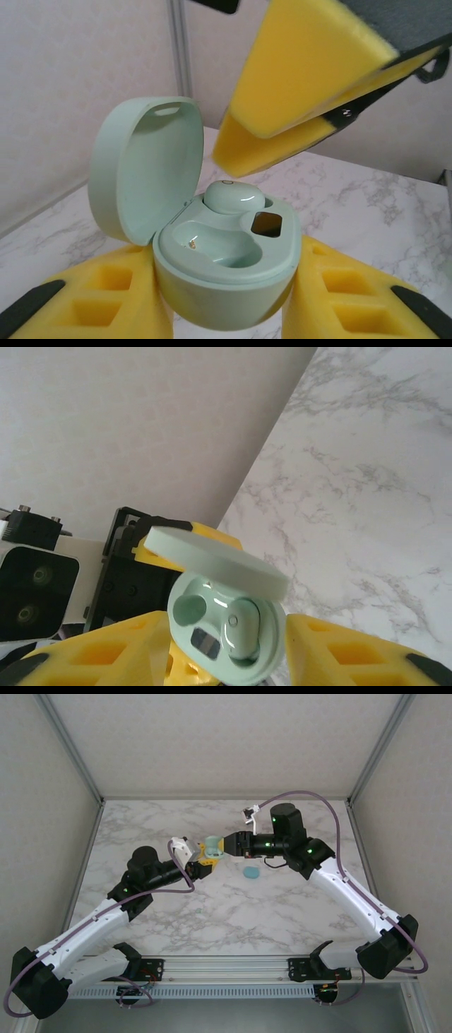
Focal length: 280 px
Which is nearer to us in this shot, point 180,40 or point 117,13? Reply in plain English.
It looks like point 117,13 is nearer.
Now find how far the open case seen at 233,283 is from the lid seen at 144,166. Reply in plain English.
Estimated: 4.5 centimetres.
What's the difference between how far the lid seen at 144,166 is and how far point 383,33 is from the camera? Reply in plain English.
About 2.2 centimetres further away.
